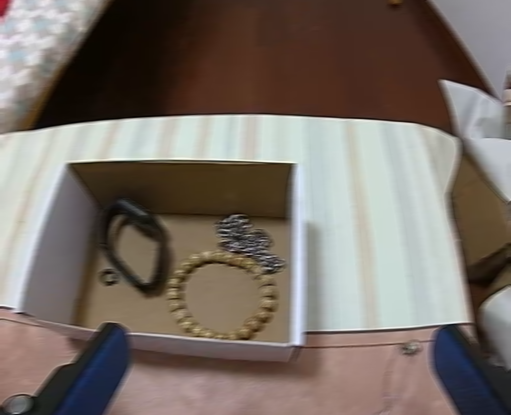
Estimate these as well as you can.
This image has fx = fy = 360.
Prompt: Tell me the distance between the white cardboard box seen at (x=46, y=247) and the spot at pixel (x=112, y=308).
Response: Around 7.2 cm.

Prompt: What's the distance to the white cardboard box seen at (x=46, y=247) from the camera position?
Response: Somewhere near 22.6 cm.

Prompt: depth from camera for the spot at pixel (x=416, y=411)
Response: The camera is 21.1 cm from the spot at pixel (x=416, y=411).

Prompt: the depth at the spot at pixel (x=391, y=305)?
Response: Depth: 25.6 cm.

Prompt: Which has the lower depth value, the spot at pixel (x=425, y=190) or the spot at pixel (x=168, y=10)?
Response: The spot at pixel (x=425, y=190) is closer to the camera.

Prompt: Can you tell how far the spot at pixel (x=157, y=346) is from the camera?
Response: Estimated at 22.0 cm.

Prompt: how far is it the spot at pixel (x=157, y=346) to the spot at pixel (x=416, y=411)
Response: That's roughly 18.8 cm.

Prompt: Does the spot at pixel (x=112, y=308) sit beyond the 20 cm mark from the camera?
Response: yep

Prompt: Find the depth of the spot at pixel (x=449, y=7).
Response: Depth: 110.5 cm.

